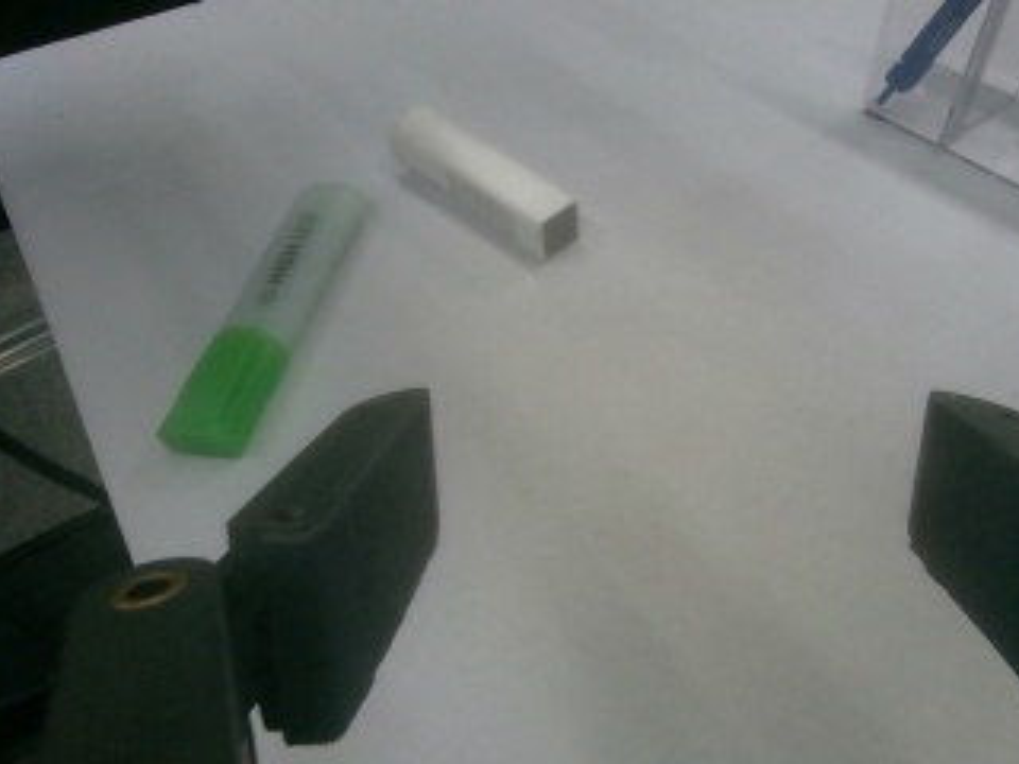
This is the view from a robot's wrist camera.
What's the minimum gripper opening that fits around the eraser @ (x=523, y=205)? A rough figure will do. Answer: 2 centimeters.
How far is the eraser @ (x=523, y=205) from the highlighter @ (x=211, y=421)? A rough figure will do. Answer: 12 centimeters.
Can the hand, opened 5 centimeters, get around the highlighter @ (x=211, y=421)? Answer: Yes.
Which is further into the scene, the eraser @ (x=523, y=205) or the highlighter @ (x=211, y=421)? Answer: The eraser.
